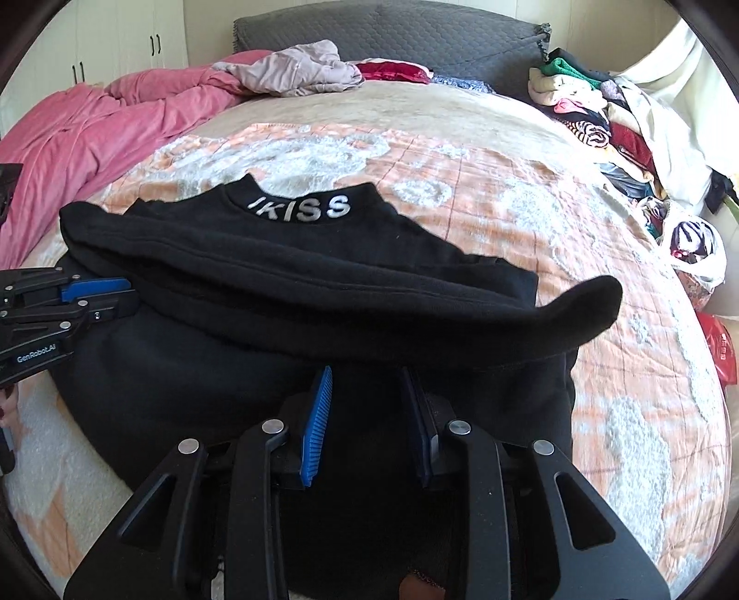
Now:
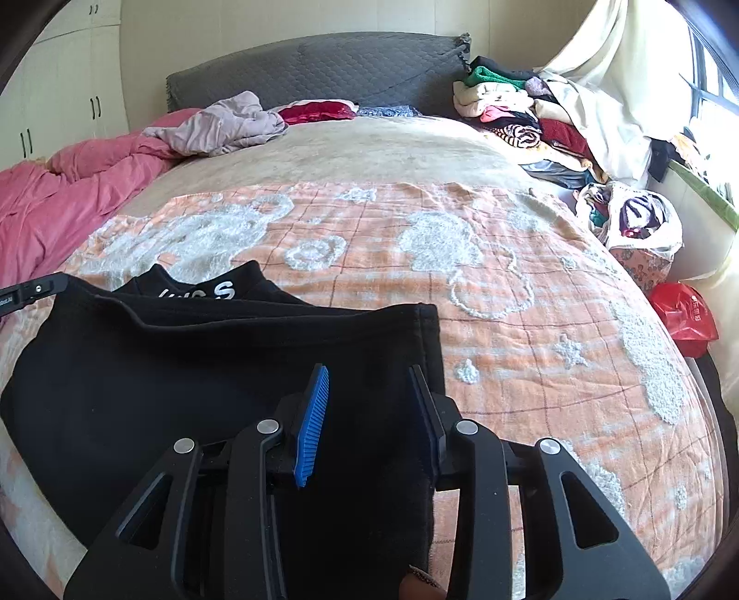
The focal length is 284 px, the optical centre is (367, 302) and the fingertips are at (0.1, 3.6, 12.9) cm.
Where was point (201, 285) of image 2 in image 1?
[309, 196]
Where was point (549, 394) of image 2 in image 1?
[626, 359]
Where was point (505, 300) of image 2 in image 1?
[593, 271]
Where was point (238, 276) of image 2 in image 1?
[354, 193]
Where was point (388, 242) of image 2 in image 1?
[491, 197]
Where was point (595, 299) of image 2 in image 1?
[658, 294]
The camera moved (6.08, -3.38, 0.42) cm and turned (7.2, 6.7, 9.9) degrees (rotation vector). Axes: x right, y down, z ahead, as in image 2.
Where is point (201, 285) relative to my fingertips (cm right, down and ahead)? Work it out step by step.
In image 1: (309, 196)
Lens distortion: too large to triangulate
Depth by eye ≈ 21.6 cm
Right of the camera ≈ -14.4 cm
Down from the camera ≈ -1.4 cm
Offset = (right, down, depth) − fingertips = (-14.4, -1.4, 21.6) − (0.1, 3.6, 12.9) = (-14.5, -5.0, 8.7) cm
Between the fingers? no
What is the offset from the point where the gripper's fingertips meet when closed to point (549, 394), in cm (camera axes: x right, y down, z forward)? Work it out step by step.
In image 1: (626, 359)
Lens distortion: too large to triangulate
Depth by eye ≈ 15.8 cm
Right of the camera ≈ 12.5 cm
Down from the camera ≈ 6.3 cm
Offset = (right, down, depth) − fingertips = (12.5, 6.3, 15.8) − (0.1, 3.6, 12.9) = (12.4, 2.7, 2.9) cm
Between the fingers? no
